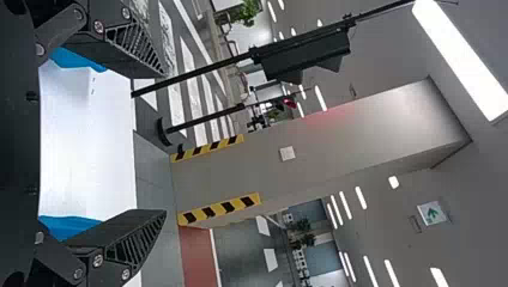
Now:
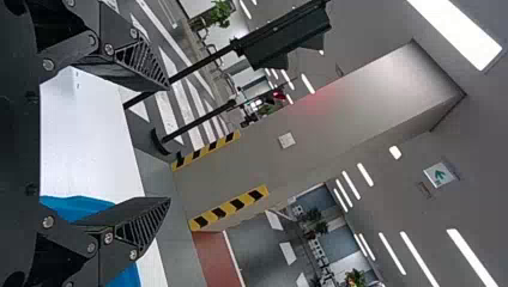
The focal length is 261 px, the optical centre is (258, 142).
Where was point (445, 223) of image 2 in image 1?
[429, 261]
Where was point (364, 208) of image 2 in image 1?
[354, 229]
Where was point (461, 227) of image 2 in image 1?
[445, 270]
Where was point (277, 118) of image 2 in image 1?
[281, 131]
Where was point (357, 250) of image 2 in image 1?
[340, 268]
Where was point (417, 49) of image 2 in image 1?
[432, 87]
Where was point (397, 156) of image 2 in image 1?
[394, 185]
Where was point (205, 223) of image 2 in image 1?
[193, 219]
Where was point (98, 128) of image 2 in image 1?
[104, 135]
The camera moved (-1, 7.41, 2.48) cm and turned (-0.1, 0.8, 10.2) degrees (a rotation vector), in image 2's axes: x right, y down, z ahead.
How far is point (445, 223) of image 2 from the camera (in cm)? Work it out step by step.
Same point in image 1: (429, 261)
Lens distortion: small
Without the rotation = (429, 261) rotated by (0.1, -0.8, -10.2) degrees = (442, 228)
Shift in y = 228 - 223 = 5 px, too small to triangulate
Depth by eye ≈ 371.2 cm
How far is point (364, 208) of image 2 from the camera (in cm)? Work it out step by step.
Same point in image 1: (354, 229)
Lens distortion: small
Without the rotation = (354, 229) rotated by (0.1, -0.8, -10.2) degrees = (364, 210)
Shift in y = 210 - 208 = 2 px, too small to triangulate
Depth by eye ≈ 826.5 cm
